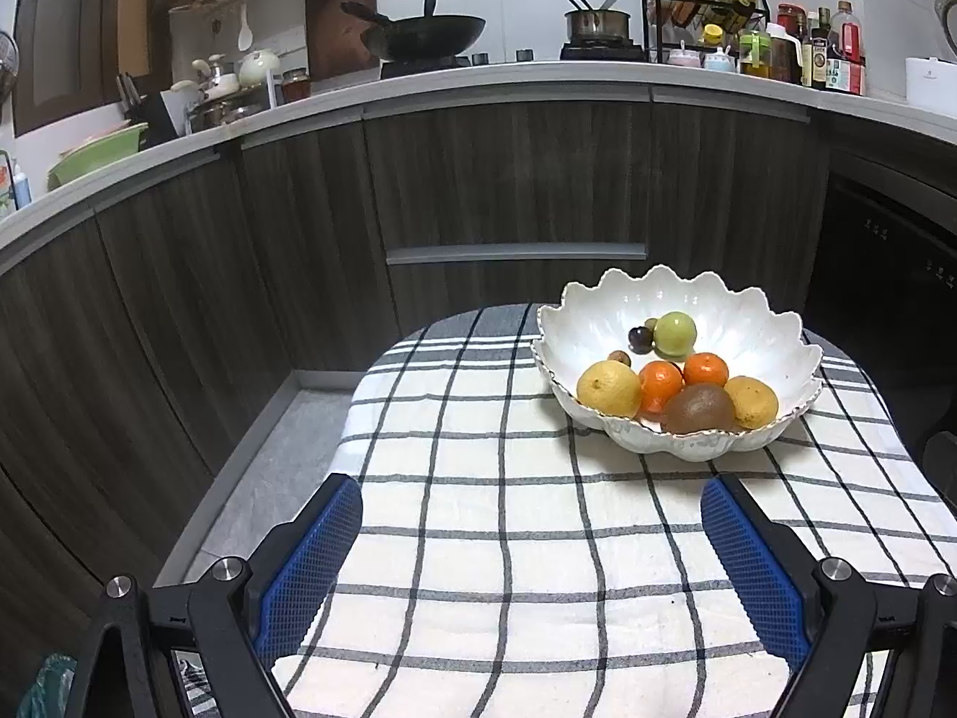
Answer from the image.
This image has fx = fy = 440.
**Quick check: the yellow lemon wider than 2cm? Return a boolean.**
True

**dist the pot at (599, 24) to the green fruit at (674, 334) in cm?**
Close to 86.5cm.

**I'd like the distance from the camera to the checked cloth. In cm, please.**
I'd estimate 32.4cm.

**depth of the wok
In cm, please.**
Approximately 83.7cm.

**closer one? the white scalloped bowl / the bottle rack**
the white scalloped bowl

